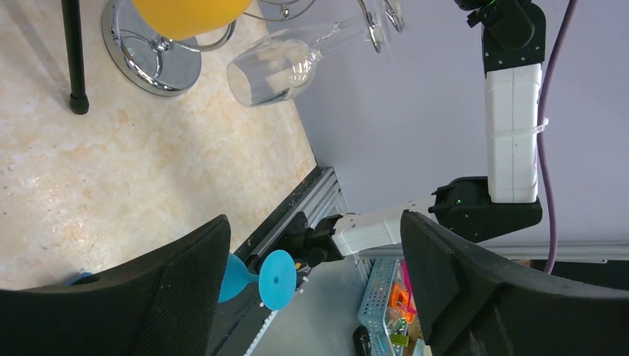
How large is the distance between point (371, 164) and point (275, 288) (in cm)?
54.5

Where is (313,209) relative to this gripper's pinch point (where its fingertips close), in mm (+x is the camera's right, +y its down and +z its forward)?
(-16, 61, 668)

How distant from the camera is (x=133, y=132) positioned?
440mm

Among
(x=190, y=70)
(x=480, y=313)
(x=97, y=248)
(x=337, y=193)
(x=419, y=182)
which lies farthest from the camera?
(x=337, y=193)

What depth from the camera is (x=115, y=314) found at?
6.2cm

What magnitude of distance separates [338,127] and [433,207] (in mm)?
448

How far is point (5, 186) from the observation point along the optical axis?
31.9 cm

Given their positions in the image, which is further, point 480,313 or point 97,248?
point 97,248

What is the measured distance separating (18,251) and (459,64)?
78.2cm

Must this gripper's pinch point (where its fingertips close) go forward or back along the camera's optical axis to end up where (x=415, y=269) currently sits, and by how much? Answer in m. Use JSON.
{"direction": "back", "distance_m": 0.022}

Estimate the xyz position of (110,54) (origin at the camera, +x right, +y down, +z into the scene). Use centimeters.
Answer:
(-27.8, -16.4, 42.1)

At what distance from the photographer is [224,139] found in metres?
0.59

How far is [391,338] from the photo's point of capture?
0.92m

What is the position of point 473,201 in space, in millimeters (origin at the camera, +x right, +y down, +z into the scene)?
(216, 33, 449)

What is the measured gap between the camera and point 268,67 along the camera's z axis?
0.35m

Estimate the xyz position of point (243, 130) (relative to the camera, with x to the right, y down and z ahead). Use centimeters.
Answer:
(-15.1, -9.5, 63.5)

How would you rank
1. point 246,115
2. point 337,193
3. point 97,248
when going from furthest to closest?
1. point 337,193
2. point 246,115
3. point 97,248

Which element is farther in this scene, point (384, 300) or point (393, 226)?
point (384, 300)

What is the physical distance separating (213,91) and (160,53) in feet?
0.39

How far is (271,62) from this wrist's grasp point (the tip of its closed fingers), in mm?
255

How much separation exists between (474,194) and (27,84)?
56.4 centimetres

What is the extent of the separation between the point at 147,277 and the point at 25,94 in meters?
0.40

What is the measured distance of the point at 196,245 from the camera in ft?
0.34

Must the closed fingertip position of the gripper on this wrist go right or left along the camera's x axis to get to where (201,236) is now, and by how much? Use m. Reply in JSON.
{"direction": "left", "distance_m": 0.041}

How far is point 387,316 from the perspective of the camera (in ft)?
3.02

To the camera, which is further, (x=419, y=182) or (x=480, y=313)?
(x=419, y=182)

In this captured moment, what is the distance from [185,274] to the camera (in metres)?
0.10
